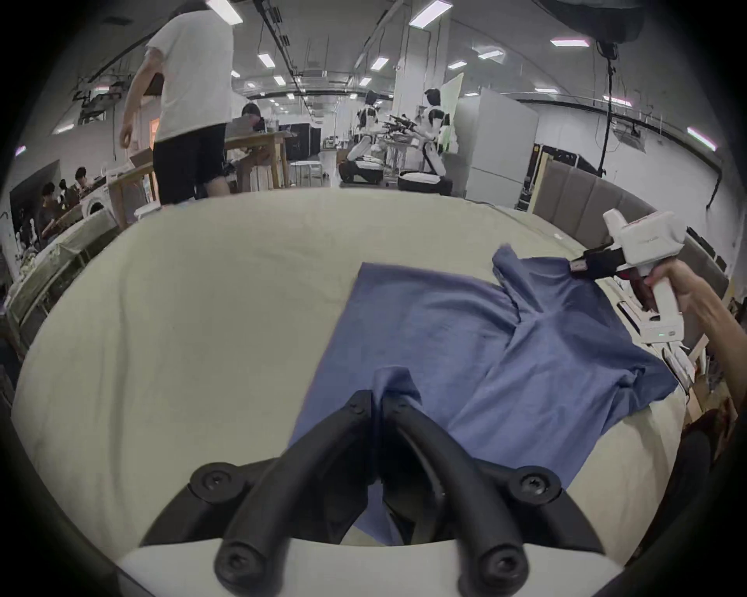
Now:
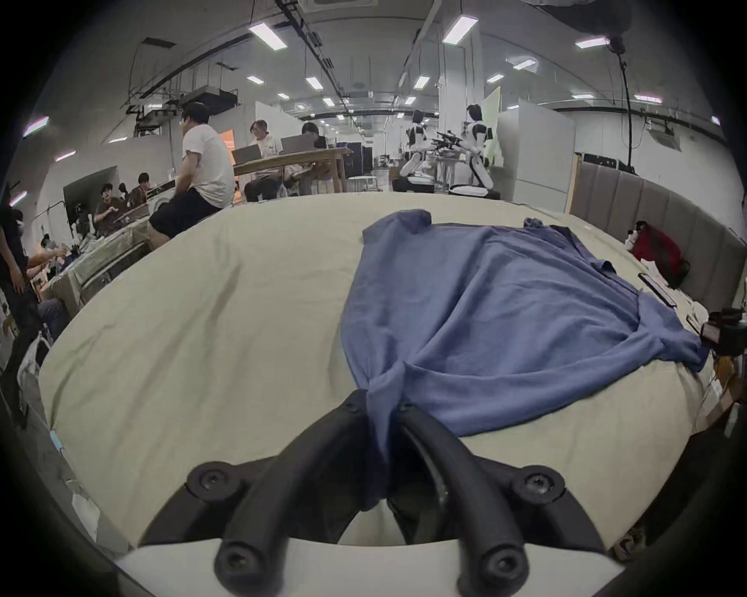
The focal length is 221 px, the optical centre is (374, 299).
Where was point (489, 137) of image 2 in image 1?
[446, 123]
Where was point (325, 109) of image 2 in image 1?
[275, 88]
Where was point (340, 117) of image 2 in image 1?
[290, 96]
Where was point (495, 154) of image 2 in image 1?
[450, 141]
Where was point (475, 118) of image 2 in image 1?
[433, 103]
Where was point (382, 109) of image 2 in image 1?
[335, 89]
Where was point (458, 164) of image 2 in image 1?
[410, 149]
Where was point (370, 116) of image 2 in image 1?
[321, 95]
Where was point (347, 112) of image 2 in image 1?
[298, 92]
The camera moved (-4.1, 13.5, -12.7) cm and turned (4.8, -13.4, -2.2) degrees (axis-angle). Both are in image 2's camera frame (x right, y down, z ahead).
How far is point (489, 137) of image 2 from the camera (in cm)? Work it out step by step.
In image 1: (446, 123)
Lens distortion: too large to triangulate
Estimated depth ~ 211.2 cm
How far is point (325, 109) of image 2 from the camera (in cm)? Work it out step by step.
In image 1: (275, 88)
Lens distortion: too large to triangulate
Estimated depth ~ 558.2 cm
